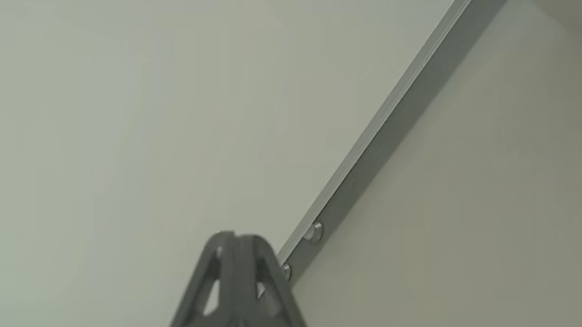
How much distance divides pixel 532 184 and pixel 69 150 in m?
0.549

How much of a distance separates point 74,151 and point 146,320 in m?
0.338

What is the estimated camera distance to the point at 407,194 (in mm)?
756

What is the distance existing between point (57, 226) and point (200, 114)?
0.263 m

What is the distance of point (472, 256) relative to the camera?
2.058ft

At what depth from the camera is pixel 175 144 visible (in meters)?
0.687

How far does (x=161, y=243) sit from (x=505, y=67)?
1.705 feet

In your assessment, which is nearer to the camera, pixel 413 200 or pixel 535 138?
pixel 535 138

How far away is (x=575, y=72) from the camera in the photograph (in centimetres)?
60.7

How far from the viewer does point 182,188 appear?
725mm

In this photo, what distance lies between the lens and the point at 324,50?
680mm

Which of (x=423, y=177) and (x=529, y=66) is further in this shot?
(x=423, y=177)

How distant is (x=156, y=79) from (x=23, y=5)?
169mm

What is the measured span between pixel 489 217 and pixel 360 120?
214 mm

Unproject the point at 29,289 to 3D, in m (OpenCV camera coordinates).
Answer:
(-0.400, 0.193, 0.742)

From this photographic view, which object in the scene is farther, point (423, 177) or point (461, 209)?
point (423, 177)

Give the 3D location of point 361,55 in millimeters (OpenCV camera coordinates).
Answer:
(88, -136, 697)

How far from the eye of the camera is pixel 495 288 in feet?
1.926

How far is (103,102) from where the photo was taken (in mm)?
630

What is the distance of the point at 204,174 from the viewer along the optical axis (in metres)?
0.724

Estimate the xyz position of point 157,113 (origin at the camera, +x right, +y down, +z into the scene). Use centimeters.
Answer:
(-17.0, -6.5, 65.8)
